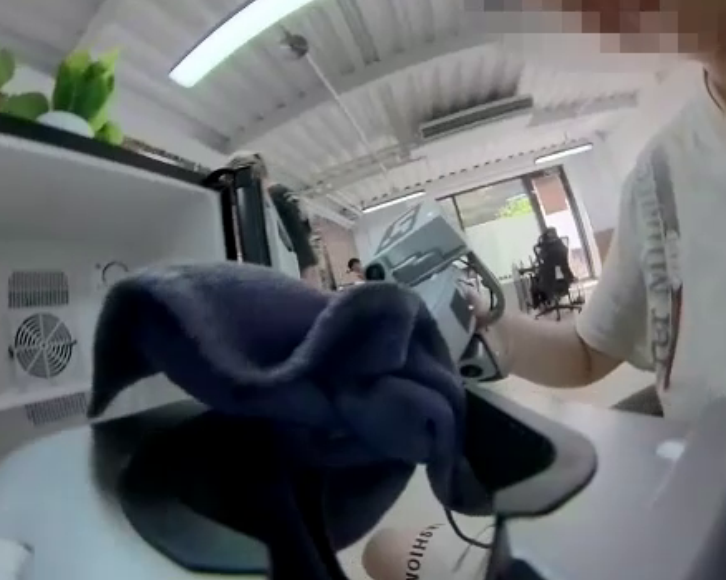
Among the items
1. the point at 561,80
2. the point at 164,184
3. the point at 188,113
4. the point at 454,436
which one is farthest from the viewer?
the point at 561,80

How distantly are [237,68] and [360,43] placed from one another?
3.254 ft

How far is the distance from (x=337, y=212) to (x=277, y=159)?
148.8 cm

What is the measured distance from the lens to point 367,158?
3279mm

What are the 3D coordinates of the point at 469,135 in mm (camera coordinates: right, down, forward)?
(1396, -1978, 2746)

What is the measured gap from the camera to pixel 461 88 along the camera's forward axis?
2.133 meters

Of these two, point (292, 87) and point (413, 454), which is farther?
point (292, 87)

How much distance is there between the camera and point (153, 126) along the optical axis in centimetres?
139.2

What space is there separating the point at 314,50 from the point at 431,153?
7.088 ft

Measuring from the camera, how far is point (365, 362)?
0.084m

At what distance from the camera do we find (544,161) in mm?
3377

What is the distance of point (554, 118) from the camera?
2522 mm

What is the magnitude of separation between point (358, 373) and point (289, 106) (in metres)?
2.657

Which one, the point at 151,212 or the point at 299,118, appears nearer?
the point at 151,212

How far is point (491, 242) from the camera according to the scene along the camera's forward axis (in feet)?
12.881

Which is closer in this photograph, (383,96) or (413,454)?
(413,454)

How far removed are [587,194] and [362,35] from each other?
4257mm

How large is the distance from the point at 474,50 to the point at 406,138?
1567mm

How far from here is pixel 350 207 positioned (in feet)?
13.791

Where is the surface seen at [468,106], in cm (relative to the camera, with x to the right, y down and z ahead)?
(131.2, -222.3, 248.8)

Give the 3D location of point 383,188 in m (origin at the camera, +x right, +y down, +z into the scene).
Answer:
(0.364, -1.760, 4.103)

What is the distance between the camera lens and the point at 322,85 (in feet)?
6.014

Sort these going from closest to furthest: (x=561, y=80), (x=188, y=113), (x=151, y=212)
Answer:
(x=151, y=212) → (x=188, y=113) → (x=561, y=80)
